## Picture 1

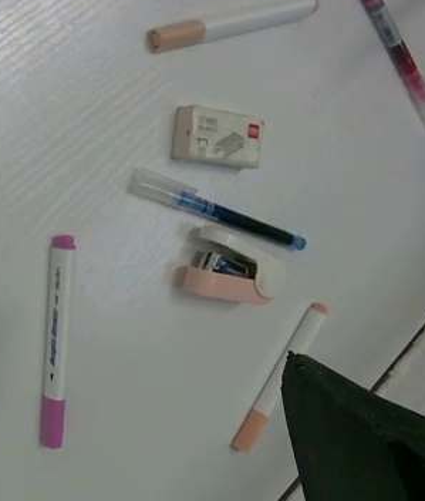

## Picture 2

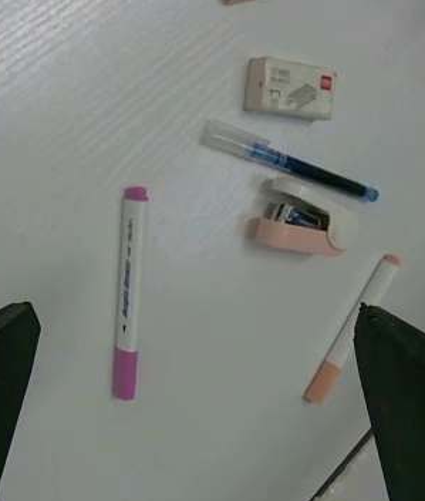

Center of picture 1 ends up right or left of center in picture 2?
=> right
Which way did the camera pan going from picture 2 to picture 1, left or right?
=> right
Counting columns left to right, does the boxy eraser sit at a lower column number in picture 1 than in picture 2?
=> yes
